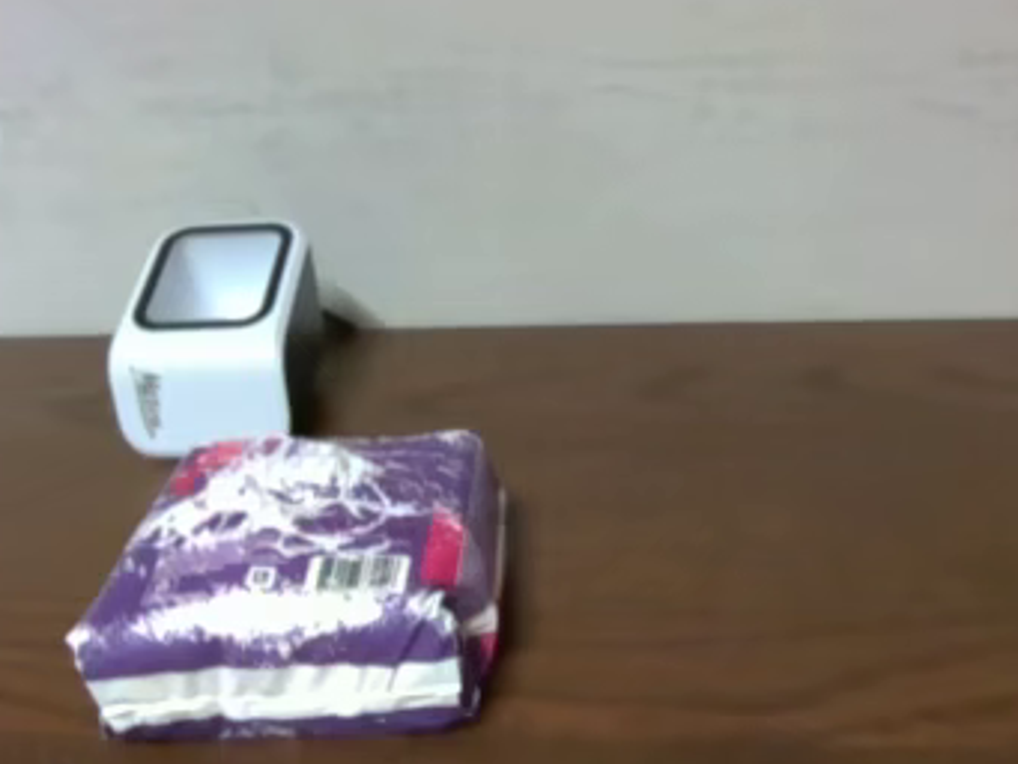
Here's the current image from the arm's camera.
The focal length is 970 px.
For a two-finger grasp, how wide is the purple packet?
0.130m
How far back from the lens is the barcode @ (374, 568)?
0.312m
